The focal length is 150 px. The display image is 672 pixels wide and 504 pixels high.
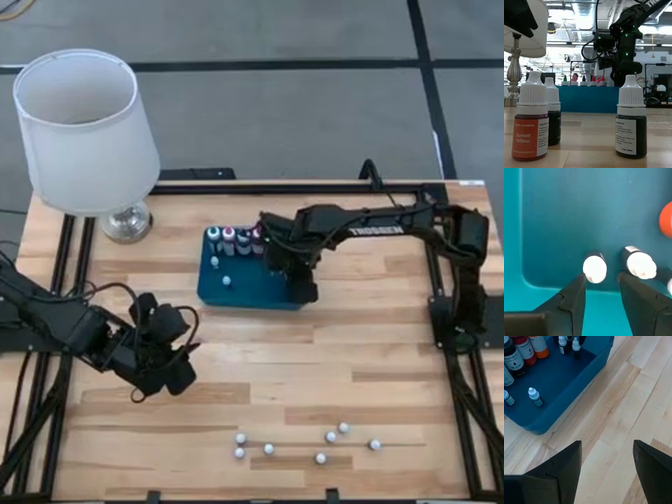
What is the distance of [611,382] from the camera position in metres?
0.336

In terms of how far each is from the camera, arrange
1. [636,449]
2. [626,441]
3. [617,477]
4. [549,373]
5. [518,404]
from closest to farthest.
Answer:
[636,449], [617,477], [626,441], [518,404], [549,373]

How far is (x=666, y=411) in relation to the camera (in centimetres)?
30.4

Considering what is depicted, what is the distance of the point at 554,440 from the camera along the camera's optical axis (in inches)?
11.17

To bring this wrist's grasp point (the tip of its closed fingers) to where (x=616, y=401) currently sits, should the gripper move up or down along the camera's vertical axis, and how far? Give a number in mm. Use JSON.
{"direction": "up", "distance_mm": 59}

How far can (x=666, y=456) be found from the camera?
0.248 feet

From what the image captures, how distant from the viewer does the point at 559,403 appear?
262mm

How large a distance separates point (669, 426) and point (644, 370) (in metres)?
0.145

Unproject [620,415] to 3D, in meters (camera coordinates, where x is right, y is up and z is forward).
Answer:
(0.066, 0.010, 0.303)

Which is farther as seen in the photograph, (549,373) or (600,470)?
(549,373)

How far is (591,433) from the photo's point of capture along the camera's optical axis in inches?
11.35

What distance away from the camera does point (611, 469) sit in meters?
0.260

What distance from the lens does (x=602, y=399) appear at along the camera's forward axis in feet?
1.044

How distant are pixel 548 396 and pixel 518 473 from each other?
15.6 centimetres

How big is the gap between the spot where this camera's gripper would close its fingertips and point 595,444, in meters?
0.172

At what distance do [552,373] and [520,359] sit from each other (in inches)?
2.71

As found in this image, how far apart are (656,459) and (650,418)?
24.7cm

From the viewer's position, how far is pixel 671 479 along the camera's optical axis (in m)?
0.059

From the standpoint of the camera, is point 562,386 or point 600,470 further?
point 562,386

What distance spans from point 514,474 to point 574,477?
220 mm

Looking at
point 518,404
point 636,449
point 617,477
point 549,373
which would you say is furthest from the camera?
point 549,373

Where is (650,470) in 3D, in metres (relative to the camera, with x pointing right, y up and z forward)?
(0.033, -0.026, 0.077)

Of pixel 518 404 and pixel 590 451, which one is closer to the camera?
pixel 590 451

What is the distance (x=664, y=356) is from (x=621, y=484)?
1.054ft

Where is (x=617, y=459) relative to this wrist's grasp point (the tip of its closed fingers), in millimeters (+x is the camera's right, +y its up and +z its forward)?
(38, -51, 158)

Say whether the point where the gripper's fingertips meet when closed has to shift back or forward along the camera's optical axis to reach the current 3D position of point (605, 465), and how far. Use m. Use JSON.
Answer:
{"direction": "forward", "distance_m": 0.154}

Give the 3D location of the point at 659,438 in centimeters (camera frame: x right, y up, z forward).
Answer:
(13.8, -3.4, 28.2)
